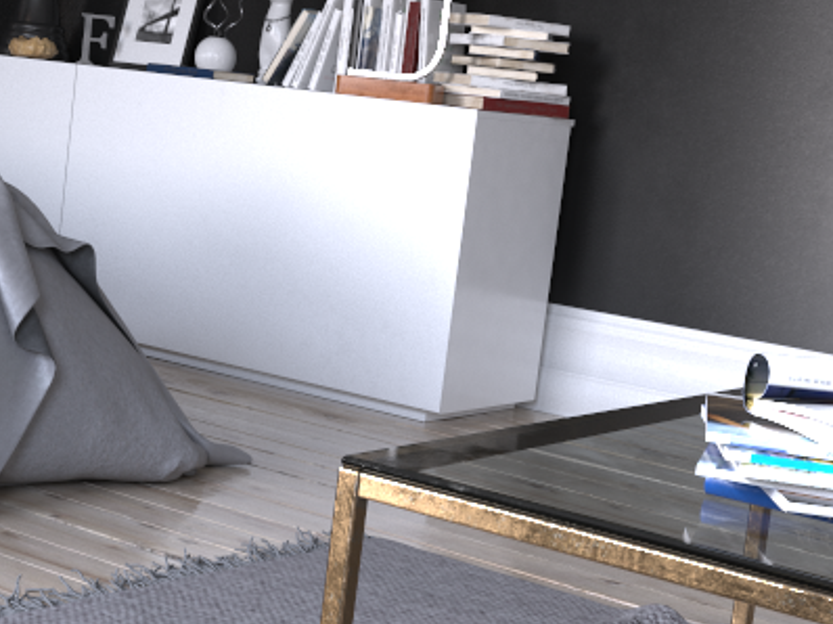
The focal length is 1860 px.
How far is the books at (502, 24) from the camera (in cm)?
540.4
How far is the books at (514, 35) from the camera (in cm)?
543.4
